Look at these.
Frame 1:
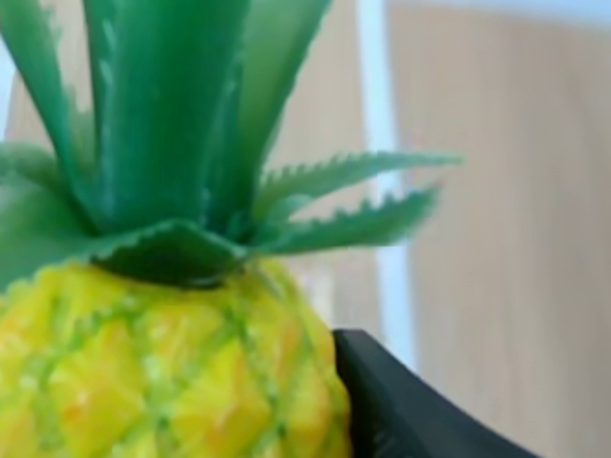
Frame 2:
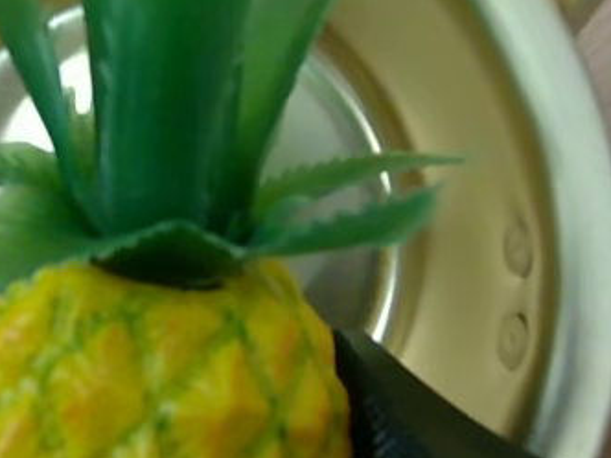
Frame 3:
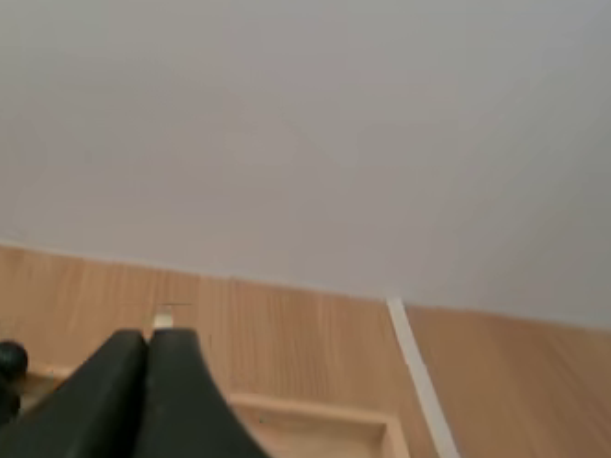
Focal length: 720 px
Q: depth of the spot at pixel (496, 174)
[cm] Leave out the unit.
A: 50.1
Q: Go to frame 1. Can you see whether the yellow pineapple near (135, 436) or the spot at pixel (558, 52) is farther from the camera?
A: spot at pixel (558, 52)
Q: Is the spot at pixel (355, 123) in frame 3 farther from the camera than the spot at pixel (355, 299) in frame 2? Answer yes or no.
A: Yes
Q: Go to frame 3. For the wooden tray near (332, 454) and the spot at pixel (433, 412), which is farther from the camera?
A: spot at pixel (433, 412)
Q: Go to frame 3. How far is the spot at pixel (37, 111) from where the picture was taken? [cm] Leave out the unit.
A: 45.4
